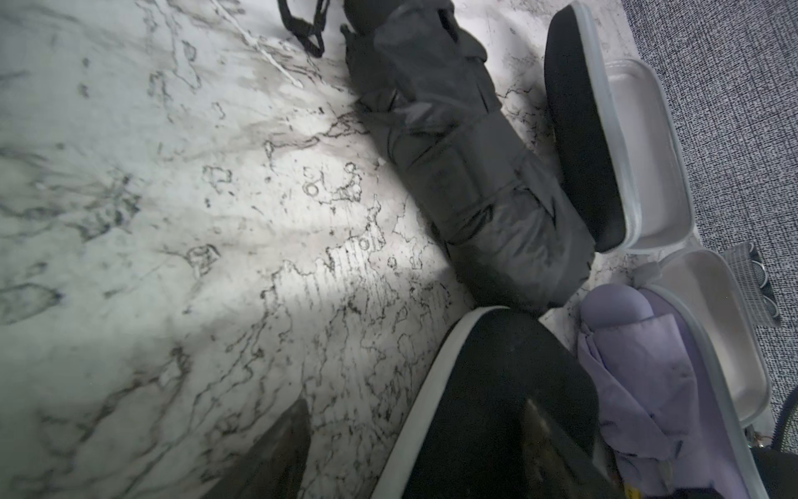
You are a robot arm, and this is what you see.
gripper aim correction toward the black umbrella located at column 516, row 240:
Right by 4.5 cm / up by 4.1 cm
